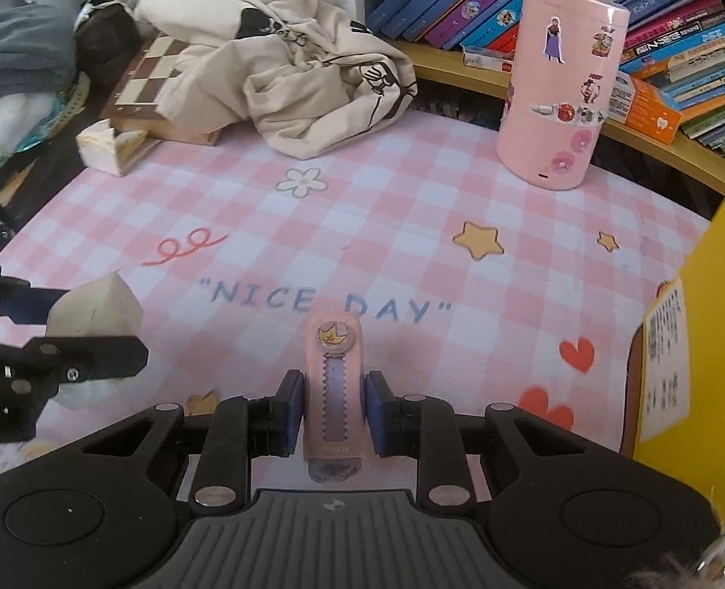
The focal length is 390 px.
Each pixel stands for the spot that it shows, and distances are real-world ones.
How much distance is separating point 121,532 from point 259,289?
0.205 metres

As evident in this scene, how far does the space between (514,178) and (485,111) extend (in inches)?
4.65

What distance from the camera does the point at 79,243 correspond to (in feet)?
0.886

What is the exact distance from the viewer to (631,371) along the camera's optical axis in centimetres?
20.2

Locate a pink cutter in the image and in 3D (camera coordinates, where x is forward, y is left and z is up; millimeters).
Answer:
(332, 400), at (137, 10, -37)

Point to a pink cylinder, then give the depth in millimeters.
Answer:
(561, 86), 229 millimeters

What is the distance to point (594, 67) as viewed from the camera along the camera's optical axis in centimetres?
20.7

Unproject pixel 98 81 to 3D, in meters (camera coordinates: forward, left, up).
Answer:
(0.352, 0.314, 0.259)

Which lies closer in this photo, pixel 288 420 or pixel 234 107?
pixel 288 420

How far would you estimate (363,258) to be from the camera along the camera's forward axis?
25.5 centimetres

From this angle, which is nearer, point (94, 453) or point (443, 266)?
point (94, 453)

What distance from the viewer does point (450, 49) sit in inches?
15.28

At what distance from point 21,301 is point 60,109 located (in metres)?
0.340

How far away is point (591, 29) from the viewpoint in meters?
0.187

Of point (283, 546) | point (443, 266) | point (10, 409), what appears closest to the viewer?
point (283, 546)

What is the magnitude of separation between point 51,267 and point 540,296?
37.0 centimetres

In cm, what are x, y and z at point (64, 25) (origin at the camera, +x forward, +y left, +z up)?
(29.3, 35.3, 32.8)

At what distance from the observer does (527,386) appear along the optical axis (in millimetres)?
201

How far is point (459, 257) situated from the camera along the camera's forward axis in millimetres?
255
